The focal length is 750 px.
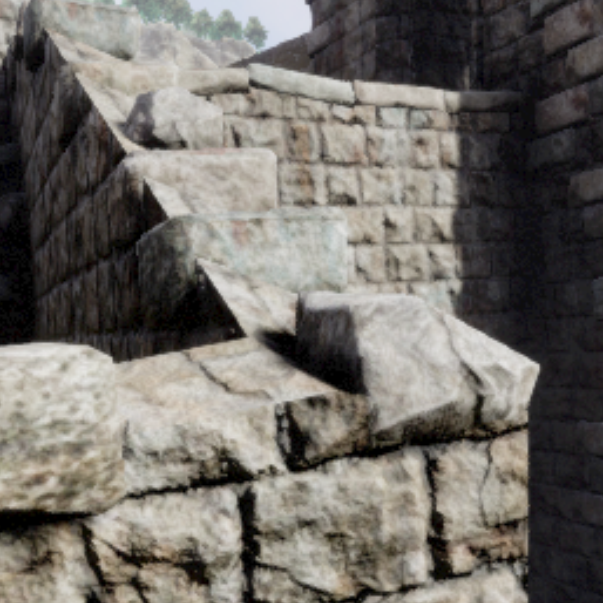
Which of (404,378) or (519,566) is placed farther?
(519,566)

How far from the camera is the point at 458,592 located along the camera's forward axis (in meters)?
2.47

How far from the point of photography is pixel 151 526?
2.05 meters

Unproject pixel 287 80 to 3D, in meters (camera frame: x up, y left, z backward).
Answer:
(2.12, 0.16, -8.24)

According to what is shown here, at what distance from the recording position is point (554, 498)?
9.31 metres

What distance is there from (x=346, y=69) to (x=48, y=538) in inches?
475

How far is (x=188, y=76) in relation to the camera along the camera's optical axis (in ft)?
25.2

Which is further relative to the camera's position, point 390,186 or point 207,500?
point 390,186

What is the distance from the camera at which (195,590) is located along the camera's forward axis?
209cm

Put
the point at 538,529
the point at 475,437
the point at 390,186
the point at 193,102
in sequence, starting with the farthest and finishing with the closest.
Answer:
the point at 538,529 > the point at 390,186 > the point at 193,102 > the point at 475,437

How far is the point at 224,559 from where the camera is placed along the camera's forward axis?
213 centimetres

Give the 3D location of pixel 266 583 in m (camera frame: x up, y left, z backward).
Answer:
(-0.87, 0.11, -2.18)

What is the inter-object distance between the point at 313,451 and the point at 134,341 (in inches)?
96.4

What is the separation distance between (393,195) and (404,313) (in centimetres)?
649

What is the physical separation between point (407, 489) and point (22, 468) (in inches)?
47.8

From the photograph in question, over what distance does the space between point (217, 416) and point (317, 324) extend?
0.64 m

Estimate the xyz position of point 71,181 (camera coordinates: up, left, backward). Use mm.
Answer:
(857, 1775, -6010)

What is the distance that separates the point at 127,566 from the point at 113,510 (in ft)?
0.56

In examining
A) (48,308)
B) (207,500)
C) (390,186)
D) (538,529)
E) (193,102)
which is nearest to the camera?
(207,500)

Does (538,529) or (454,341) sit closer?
(454,341)

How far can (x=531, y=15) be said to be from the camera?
9.75 m

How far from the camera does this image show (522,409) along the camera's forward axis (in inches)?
103

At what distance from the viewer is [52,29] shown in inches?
265
